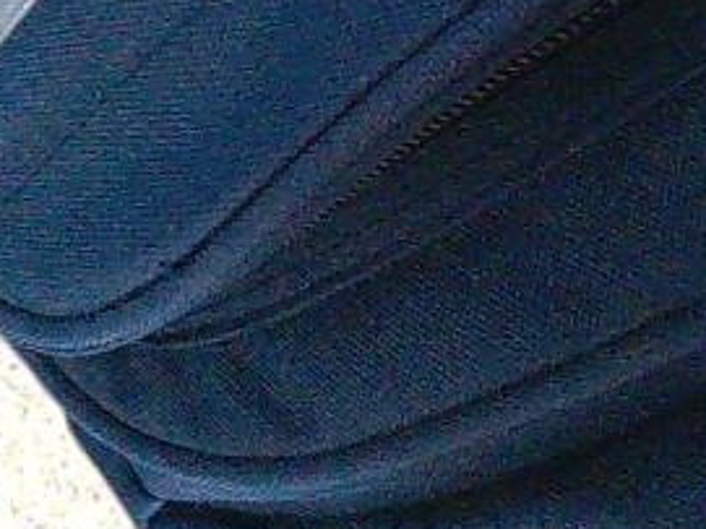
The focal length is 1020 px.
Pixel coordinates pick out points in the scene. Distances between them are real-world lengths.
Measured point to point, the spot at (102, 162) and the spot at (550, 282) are 6.5cm apart.
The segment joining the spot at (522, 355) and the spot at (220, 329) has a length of 4.6cm.
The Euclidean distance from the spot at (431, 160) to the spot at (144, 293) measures 4.4cm.
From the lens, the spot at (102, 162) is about 14.6cm away.
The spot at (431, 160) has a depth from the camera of 12.9cm.
